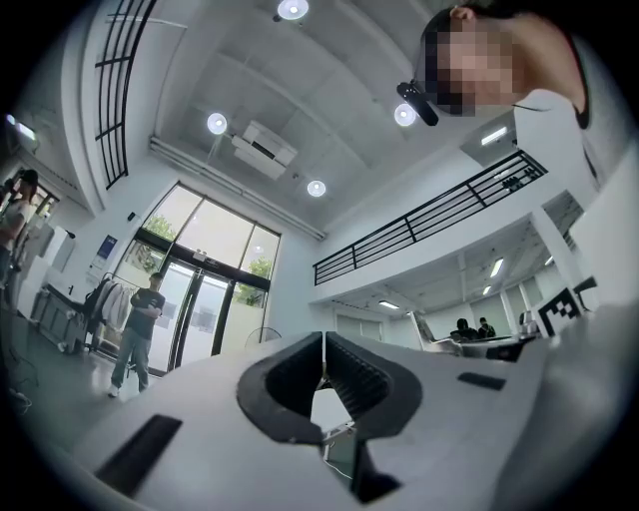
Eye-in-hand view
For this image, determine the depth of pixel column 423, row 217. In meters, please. Depth: 3.01 m.
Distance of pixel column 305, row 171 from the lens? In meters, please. 4.66 m or so.
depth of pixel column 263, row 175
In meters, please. About 4.61 m from the camera.
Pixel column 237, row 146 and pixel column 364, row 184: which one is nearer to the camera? It looks like pixel column 237, row 146 is nearer.
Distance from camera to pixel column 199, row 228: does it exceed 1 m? Yes.
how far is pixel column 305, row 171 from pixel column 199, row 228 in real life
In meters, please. roughly 3.68 m
